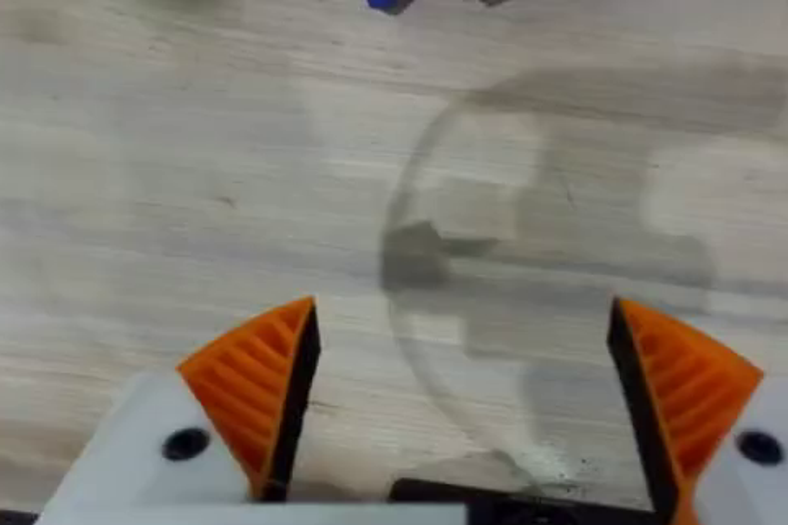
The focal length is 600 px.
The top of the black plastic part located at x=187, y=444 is 10.7 in above the tabletop.
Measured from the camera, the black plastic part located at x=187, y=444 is 3.7 in away.
